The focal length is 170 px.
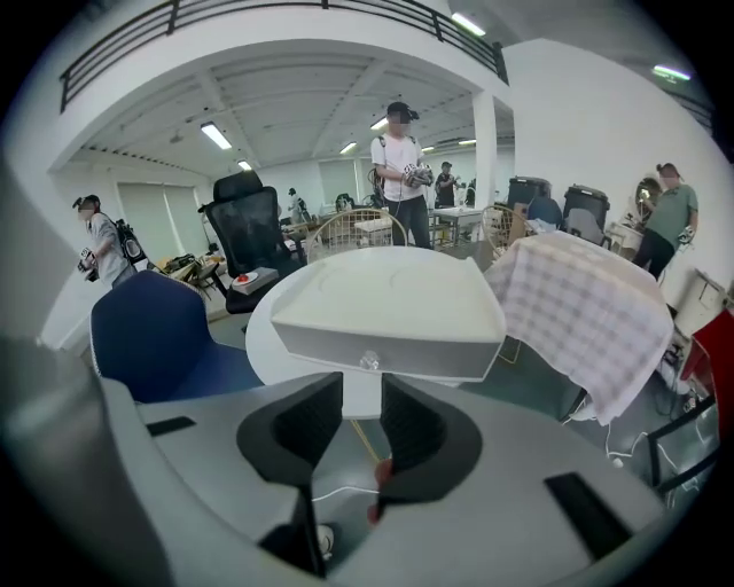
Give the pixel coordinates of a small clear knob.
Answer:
[369,360]

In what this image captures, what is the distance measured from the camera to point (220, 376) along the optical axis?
442 mm

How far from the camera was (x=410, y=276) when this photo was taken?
0.211m

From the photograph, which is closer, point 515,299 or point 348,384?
point 348,384

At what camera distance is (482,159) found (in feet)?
6.189

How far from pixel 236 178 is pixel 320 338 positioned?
1.406 m

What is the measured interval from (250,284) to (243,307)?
137mm

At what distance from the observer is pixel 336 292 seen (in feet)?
0.675

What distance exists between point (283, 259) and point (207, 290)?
9.652 ft

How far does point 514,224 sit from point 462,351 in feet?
8.950

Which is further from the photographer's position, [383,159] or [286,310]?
[383,159]

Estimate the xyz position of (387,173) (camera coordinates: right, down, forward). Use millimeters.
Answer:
(169, -947, 1226)

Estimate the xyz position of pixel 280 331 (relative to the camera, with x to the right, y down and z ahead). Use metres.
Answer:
(-0.103, 0.048, 0.194)

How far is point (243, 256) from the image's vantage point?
1085 mm

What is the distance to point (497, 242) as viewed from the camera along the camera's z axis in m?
2.404

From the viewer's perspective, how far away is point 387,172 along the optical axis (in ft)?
4.011

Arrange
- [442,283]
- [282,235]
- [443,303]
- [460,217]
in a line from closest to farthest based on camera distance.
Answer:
[443,303] < [442,283] < [282,235] < [460,217]

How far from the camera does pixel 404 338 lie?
143 mm
